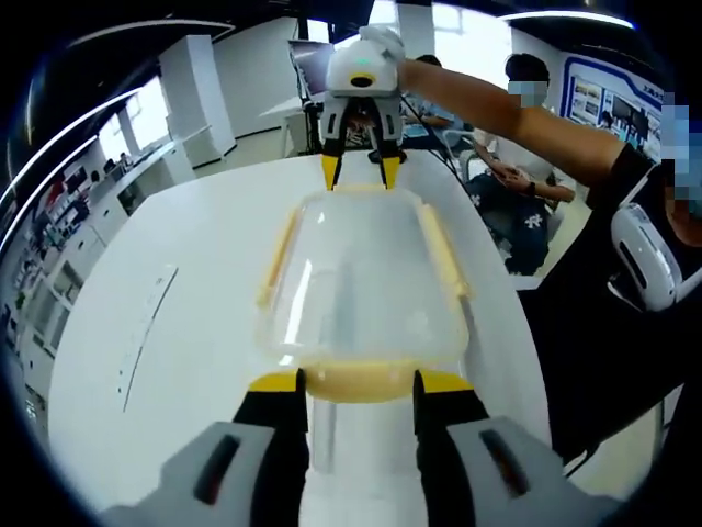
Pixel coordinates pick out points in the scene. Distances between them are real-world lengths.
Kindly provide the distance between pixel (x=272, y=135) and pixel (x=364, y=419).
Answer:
458.0 centimetres
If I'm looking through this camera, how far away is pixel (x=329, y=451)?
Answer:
16.3 centimetres
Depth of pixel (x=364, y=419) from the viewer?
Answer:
18.6 centimetres
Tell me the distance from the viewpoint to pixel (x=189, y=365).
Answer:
22.4 centimetres
